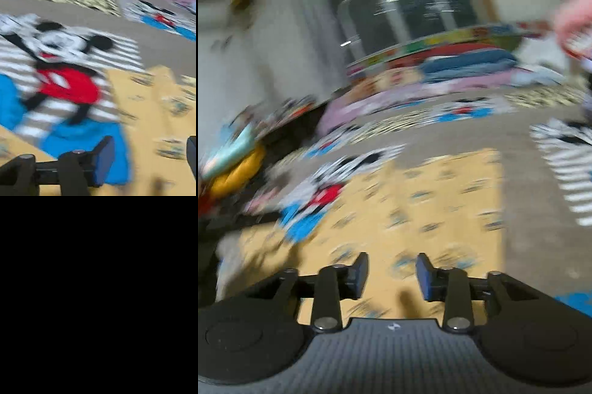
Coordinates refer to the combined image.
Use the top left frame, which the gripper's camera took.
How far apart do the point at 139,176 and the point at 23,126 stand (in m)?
0.12

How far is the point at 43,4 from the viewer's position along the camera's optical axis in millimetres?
540

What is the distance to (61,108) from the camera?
25.5 centimetres

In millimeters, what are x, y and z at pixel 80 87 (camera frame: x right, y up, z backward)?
(-22, 13, -294)

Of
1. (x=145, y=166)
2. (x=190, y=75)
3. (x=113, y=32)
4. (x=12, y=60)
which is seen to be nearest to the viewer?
(x=145, y=166)

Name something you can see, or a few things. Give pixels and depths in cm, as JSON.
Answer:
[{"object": "grey cartoon-mouse blanket", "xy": [61, 59], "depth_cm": 34.1}]

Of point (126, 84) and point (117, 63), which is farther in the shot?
point (117, 63)

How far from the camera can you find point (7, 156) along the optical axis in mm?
184

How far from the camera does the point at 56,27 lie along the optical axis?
1.459ft

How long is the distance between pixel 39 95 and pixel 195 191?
191mm

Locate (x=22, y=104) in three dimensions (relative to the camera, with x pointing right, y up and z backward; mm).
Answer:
(-80, -8, -244)

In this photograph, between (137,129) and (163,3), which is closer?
(137,129)

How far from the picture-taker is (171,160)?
8.77 inches

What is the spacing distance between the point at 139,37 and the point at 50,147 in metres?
0.37

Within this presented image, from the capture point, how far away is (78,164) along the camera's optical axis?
0.10m

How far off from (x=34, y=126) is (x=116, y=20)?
16.21 inches

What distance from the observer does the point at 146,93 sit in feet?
1.02

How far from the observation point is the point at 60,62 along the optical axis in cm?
33.2
